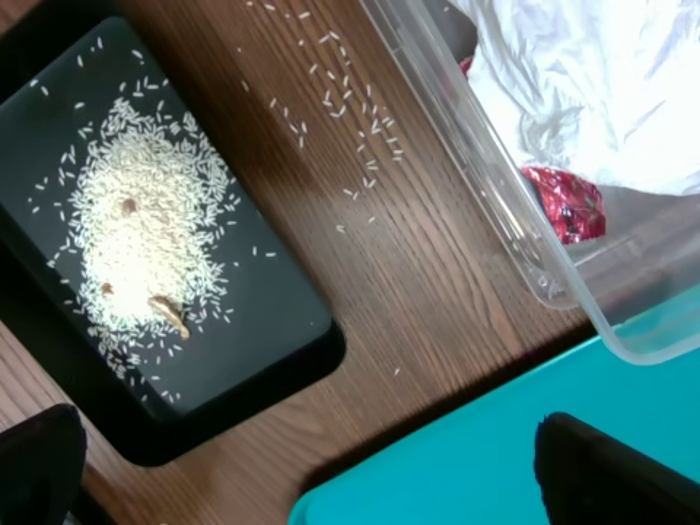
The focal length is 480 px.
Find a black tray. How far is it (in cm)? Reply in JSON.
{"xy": [280, 328], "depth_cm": 34.1}
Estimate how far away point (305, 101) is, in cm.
29.5
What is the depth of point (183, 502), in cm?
39.4
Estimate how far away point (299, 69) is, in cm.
29.0
